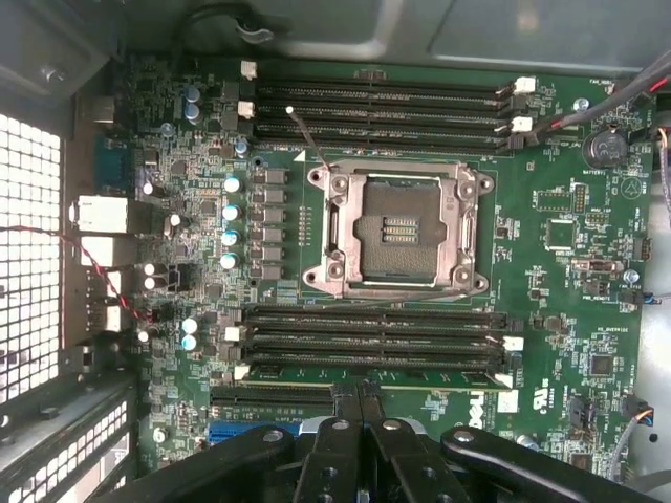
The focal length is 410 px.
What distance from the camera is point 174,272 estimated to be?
8.66 inches

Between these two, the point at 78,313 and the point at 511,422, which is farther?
the point at 511,422

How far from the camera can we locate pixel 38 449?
15.3 centimetres

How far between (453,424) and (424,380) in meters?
0.037

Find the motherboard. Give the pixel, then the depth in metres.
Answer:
(566,272), 0.234 metres

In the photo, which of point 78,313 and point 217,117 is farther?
point 217,117

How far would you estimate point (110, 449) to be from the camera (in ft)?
0.668

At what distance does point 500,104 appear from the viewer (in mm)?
224

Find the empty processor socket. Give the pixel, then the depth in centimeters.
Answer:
(396,228), 22.8 centimeters

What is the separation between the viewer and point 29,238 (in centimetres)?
17.2

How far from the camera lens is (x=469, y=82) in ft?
0.738

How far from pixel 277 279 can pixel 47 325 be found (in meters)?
0.108

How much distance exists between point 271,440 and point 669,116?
0.893 ft

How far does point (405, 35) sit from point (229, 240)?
5.40 inches

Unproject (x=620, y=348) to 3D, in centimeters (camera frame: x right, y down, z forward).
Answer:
(16.5, 5.3, 23.6)

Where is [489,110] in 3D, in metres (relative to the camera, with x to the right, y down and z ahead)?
(0.085, -0.080, 0.225)

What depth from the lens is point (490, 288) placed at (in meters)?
0.233

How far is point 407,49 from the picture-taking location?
0.215 meters
